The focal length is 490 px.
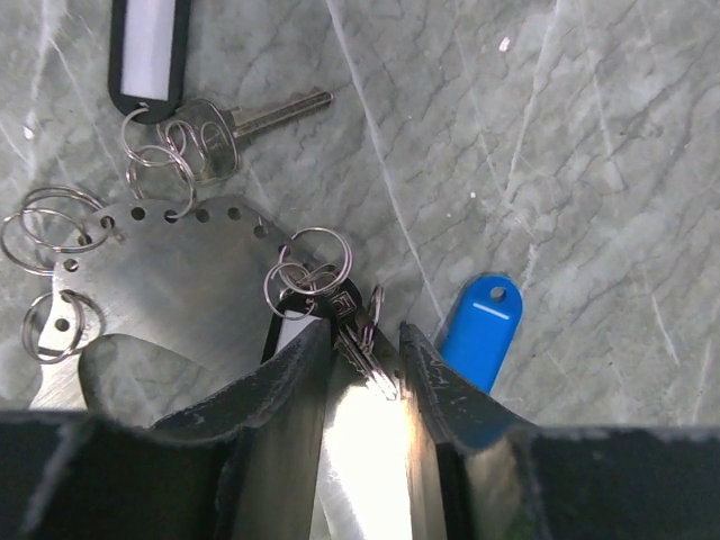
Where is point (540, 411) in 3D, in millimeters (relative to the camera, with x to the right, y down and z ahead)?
(67, 52, 176)

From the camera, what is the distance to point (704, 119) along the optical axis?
0.16 meters

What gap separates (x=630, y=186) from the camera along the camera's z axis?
0.16 m

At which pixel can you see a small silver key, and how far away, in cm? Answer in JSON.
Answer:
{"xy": [365, 351], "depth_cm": 16.5}

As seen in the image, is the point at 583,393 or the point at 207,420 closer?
the point at 207,420

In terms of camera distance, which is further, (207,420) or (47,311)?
(47,311)

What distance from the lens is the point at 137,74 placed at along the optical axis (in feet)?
0.48

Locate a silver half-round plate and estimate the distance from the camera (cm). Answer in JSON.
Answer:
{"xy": [168, 281], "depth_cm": 16.0}

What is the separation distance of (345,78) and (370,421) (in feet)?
0.38

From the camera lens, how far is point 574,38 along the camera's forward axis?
0.501 ft

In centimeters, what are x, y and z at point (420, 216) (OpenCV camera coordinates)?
(2.0, -1.8, 16.1)

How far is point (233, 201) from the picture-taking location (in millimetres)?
156

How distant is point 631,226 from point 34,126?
195mm

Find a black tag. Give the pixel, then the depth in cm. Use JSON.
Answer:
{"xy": [147, 54], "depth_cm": 14.4}

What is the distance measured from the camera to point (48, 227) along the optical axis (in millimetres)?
155

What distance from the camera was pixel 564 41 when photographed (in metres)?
0.15

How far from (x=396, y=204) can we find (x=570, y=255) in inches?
2.52

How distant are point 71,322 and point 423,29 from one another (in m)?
0.14

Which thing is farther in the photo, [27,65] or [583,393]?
[583,393]

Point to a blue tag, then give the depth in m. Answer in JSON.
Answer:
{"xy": [483, 326], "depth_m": 0.162}

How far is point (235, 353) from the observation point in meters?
0.17
